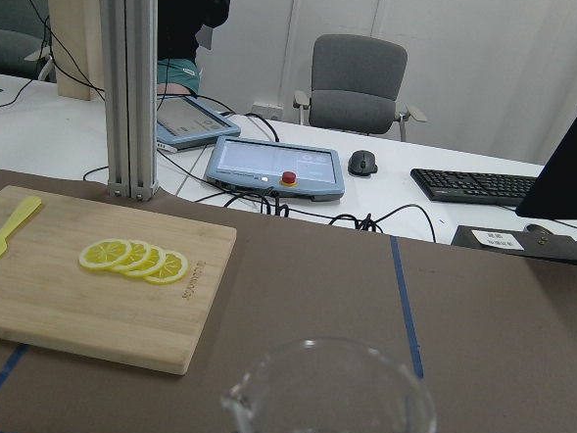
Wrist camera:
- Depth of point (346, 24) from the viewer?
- 233.6 centimeters.
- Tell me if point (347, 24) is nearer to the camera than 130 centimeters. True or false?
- False.
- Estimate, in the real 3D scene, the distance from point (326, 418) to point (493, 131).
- 266.8 centimeters.
